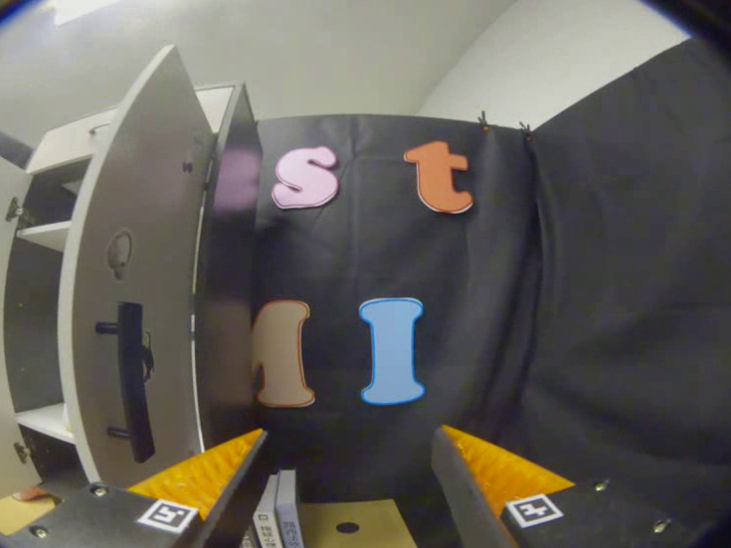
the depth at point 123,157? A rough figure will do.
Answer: 21 centimetres from the camera.
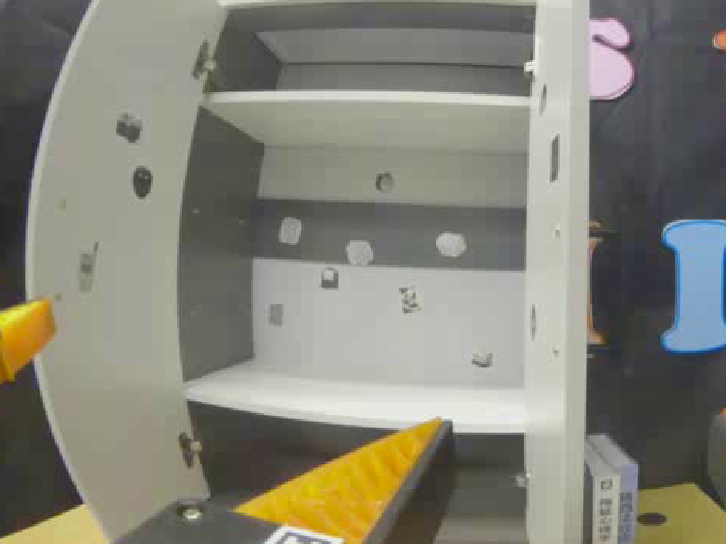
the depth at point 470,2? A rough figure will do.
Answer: 57 centimetres from the camera.
